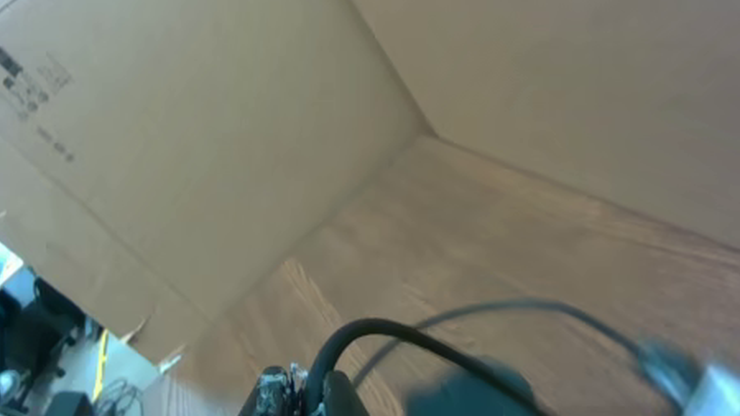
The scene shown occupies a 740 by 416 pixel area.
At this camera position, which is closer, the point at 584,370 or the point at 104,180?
the point at 584,370

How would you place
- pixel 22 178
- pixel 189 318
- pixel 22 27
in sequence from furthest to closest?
pixel 189 318, pixel 22 178, pixel 22 27

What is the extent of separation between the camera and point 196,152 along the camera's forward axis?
96.7 centimetres

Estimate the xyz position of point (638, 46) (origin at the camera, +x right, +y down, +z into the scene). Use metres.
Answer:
(0.233, -0.141, 0.487)

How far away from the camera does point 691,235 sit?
2.058 feet

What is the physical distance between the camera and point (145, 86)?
0.892m

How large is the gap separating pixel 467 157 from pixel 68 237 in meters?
0.734

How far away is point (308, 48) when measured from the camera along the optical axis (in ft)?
3.309

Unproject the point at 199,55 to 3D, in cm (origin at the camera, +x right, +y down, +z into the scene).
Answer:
(-30.4, -27.3, 92.1)

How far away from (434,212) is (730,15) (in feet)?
1.857

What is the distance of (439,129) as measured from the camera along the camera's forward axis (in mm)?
1064

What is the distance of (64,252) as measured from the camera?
0.903m

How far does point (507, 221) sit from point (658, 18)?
0.405 metres

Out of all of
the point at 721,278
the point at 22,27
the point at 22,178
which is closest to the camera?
the point at 721,278

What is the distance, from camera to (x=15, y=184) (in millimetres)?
839

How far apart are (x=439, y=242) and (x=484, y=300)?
158 mm

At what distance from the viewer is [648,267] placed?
2.073ft

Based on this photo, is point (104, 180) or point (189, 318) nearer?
point (104, 180)

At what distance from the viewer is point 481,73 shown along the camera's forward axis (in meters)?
0.759

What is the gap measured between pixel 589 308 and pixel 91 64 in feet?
2.700

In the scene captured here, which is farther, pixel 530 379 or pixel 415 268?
pixel 415 268

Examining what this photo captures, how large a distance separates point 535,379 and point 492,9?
0.419 meters

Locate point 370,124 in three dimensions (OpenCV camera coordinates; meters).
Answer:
(-0.001, -0.175, 1.116)
